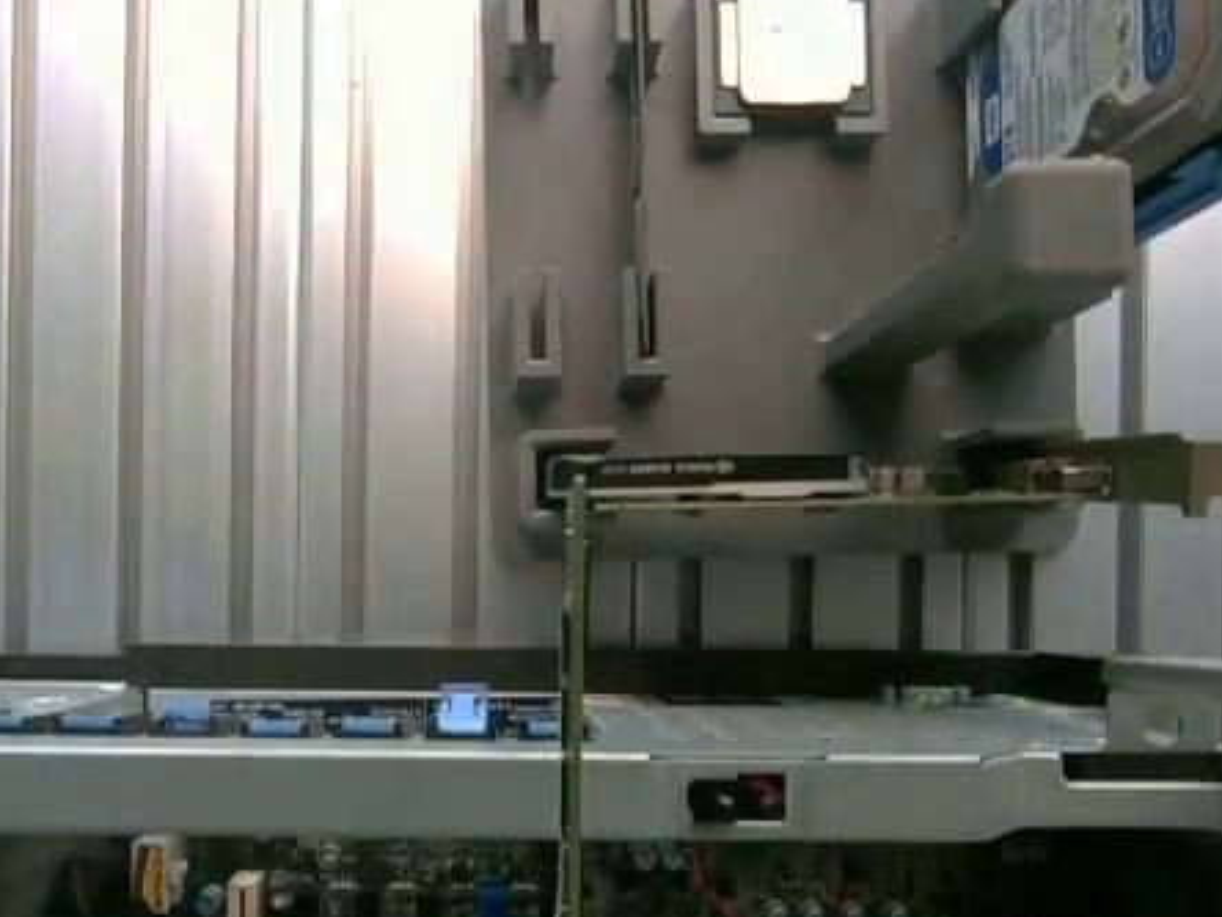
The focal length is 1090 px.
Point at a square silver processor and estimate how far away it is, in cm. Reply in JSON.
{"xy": [802, 26], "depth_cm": 36.4}
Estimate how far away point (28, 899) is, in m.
0.290
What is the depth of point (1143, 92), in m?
0.274
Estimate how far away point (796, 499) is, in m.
0.305
